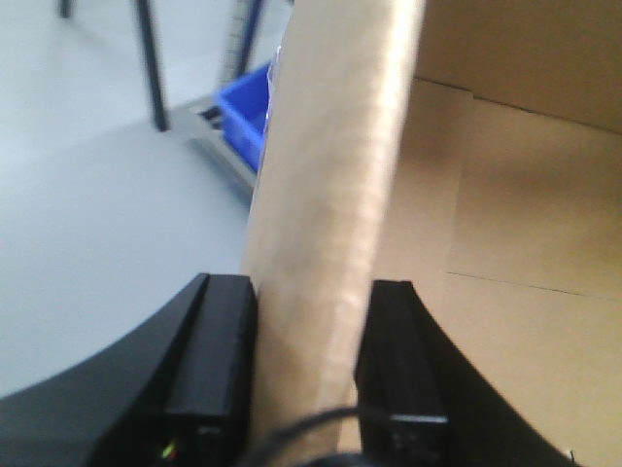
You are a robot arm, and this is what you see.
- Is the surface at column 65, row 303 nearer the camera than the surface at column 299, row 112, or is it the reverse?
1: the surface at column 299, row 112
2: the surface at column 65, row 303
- 1
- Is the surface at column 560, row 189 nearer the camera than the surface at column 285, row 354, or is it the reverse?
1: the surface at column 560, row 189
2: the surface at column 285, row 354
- 2
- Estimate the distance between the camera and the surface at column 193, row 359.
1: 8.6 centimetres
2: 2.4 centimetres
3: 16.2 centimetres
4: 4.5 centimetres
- 1
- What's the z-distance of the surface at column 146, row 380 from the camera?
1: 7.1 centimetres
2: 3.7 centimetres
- 1
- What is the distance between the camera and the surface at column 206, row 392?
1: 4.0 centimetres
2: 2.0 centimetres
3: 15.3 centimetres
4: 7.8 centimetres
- 4
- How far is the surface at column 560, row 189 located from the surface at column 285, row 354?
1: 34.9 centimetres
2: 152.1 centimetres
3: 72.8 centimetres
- 1
